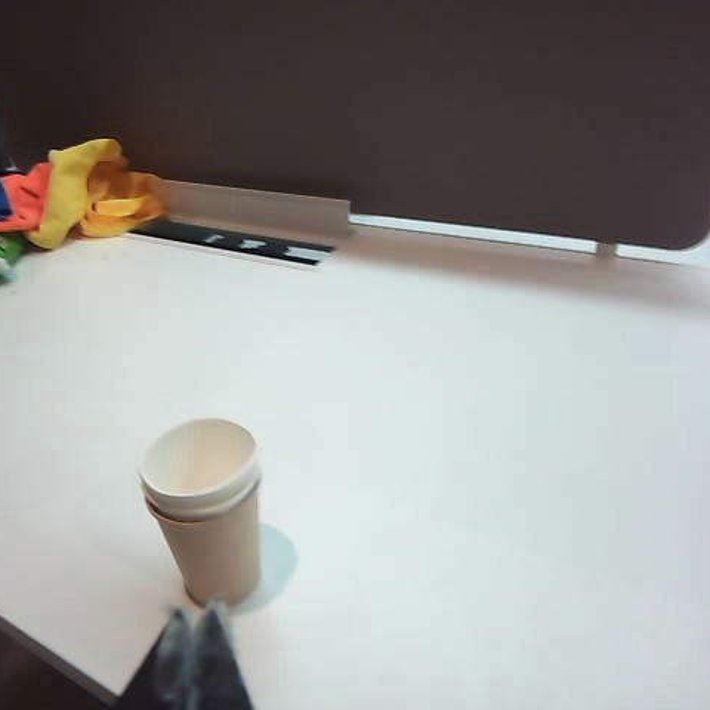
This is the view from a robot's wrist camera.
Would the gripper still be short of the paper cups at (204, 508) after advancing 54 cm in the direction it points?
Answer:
No
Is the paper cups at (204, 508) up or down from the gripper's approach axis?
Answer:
Down
